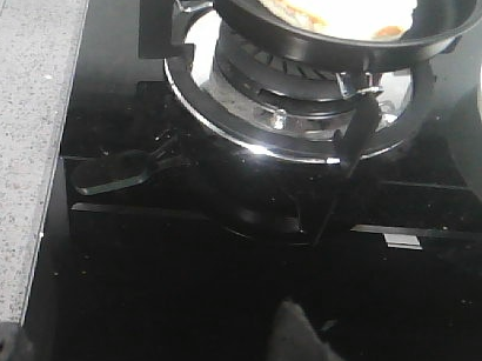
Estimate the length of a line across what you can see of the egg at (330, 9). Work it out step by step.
Actual size ≈ 7.8 cm
Edges: (269, 9), (414, 9)
Size in pixels = 414 - 269 = 145 px
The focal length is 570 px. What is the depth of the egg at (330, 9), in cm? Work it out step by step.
Depth = focal length × actual size / size in pixels = 570 × 7.8 / 145 = 30.7 cm
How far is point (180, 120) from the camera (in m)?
0.36
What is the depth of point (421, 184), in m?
0.34
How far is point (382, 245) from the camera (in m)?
0.31
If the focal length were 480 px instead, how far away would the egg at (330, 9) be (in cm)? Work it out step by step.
Depth = focal length × actual size / size in pixels = 480 × 7.8 / 145 = 25.8 cm
